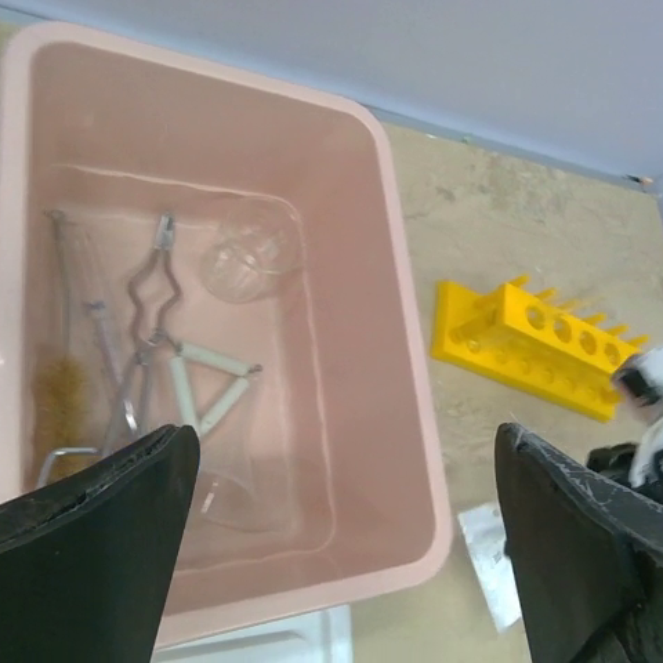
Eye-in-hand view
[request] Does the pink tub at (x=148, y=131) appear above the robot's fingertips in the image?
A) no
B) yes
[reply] B
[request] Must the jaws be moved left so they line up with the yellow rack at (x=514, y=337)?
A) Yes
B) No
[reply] B
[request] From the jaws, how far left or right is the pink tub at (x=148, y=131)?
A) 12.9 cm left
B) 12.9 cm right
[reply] A
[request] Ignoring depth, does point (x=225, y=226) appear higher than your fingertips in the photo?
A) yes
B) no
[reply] A
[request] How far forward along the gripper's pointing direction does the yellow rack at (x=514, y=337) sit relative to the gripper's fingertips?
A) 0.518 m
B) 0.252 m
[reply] B
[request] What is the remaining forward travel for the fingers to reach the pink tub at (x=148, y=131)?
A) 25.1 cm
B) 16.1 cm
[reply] A
